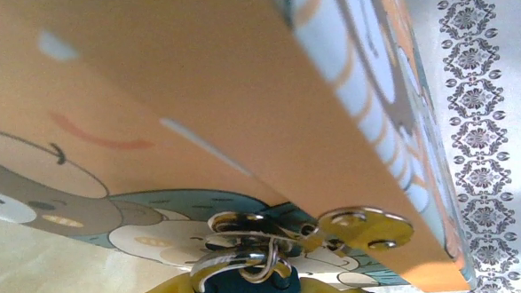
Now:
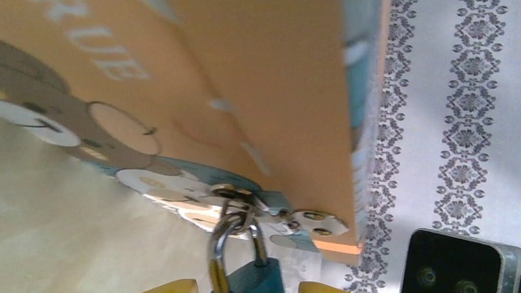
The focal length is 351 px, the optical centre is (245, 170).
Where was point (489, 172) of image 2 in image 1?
out of view
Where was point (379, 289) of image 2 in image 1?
[513, 283]
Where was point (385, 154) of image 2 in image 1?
[485, 122]
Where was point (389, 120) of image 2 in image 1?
[481, 82]
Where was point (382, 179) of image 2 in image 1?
[487, 153]
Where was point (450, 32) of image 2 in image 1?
out of view
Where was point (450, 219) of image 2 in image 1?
out of view
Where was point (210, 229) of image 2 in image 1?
out of view
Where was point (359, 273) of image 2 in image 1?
[482, 265]
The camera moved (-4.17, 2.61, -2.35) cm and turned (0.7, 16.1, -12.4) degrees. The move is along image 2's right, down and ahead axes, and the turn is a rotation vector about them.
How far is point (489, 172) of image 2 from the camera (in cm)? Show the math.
In image 1: out of view, so can't triangulate
Depth by eye: about 56.3 cm
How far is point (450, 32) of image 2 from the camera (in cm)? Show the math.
In image 1: out of view, so can't triangulate
Depth by eye: about 58.3 cm
